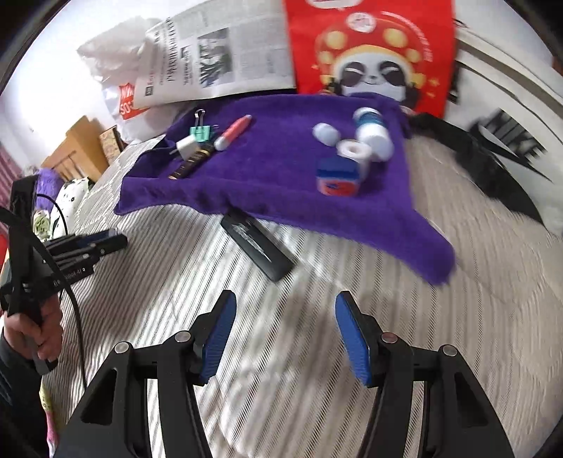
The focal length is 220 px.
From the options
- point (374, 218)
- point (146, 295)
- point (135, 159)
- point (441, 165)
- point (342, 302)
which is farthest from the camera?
point (135, 159)

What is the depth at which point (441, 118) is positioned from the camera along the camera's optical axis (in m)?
0.222

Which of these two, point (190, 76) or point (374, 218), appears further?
point (190, 76)

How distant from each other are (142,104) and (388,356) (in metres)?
0.406

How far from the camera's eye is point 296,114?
28.0 centimetres

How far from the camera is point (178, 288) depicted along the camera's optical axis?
16.8cm

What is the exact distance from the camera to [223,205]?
0.189m

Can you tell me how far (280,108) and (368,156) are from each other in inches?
7.19

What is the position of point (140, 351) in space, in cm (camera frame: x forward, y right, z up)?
(6.5, -5.9, -4.5)

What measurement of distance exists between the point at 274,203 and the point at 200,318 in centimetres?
10.3

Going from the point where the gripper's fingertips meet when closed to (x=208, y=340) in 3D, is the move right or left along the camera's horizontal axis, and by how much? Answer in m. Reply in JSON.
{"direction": "left", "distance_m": 0.031}

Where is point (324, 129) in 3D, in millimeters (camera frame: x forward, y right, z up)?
(221, 44, 125)

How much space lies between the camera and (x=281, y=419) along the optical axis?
0.103 m

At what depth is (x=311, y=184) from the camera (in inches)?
7.97

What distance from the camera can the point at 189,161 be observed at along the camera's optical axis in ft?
0.816

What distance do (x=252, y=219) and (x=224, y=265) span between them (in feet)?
0.158

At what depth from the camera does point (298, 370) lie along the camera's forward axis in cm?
12.2

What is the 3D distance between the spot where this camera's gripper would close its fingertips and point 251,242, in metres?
0.057

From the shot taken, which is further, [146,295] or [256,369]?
[146,295]

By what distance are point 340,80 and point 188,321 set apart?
0.335 metres

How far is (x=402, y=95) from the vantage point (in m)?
0.220

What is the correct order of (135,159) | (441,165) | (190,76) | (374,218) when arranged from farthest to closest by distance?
(135,159) → (190,76) → (441,165) → (374,218)

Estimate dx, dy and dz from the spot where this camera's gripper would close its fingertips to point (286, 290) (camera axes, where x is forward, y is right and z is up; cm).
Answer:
(2.5, -0.1, 0.0)

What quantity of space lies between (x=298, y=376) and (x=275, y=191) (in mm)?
129

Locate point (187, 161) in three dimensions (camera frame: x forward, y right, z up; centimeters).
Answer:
(25.0, -12.8, 10.2)

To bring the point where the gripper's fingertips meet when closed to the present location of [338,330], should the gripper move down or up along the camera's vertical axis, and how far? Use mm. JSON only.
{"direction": "down", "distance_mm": 23}
